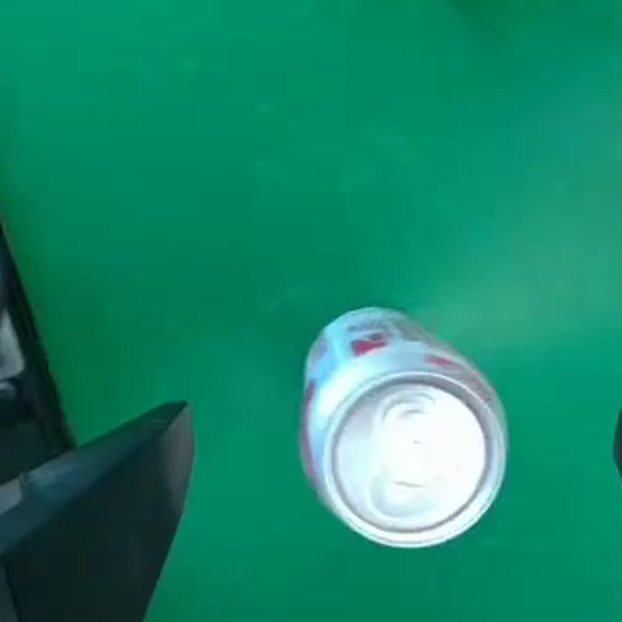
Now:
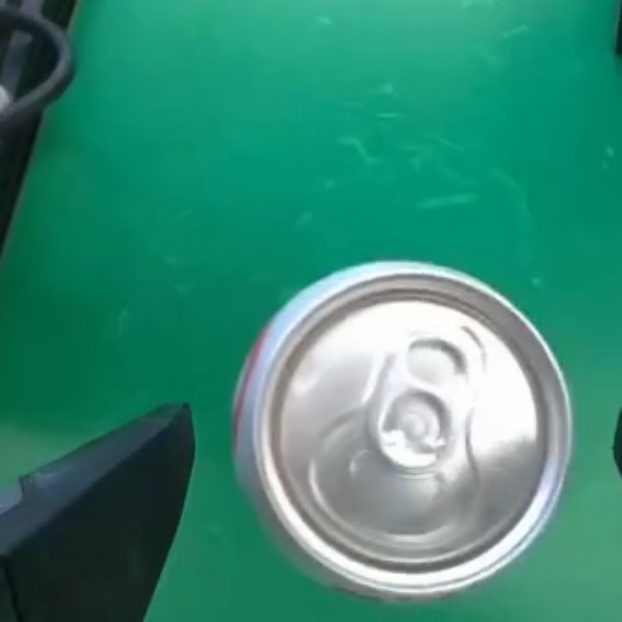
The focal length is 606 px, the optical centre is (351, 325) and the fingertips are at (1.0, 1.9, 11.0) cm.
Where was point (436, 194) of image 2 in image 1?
[346, 178]
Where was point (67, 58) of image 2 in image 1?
out of view
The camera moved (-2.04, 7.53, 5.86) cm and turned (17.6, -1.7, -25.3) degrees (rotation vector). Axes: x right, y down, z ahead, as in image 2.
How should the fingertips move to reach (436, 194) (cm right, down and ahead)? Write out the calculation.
Same point in image 1: (346, 178)
Lens distortion: small
Corrected for the turn = (346, 178) rotated by (-17.6, 1.7, 25.3) degrees = (385, 377)
Parallax in y = 377 - 194 = 183 px
Pixels from centre = 377 - 325 = 52 px
Depth = (focal length × move down - pixels from centre × move ahead) / parallax = (606 × 7.53 - 52 × 5.86) / 183 = (4563.18 - 304.72) / 183 = 4258.46 / 183 = 23.3 cm
Right of the camera = (x - centre x) × depth / focal length = (436 - 351) × 23.3 / 606 = 3.3 cm
Down from the camera = (y - centre y) × depth / focal length = (194 - 325) × 23.3 / 606 = -5.0 cm
Offset = (right, down, depth) - fingertips = (3.3, -5.0, 23.3) - (1.0, 1.9, 11.0) = (2.3, -6.9, 12.3) cm
If I closed now, would that point be between the fingertips? no
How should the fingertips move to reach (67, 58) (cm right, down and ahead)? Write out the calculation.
Same point in image 1: out of view, so can't triangulate
Depth by eye ≈ 21.4 cm
Right of the camera ≈ -10.2 cm
Down from the camera ≈ -9.5 cm
Offset = (right, down, depth) - fingertips = (-10.2, -9.5, 21.4) - (1.0, 1.9, 11.0) = (-11.2, -11.4, 10.4) cm
If I closed now, would that point be between the fingertips? no
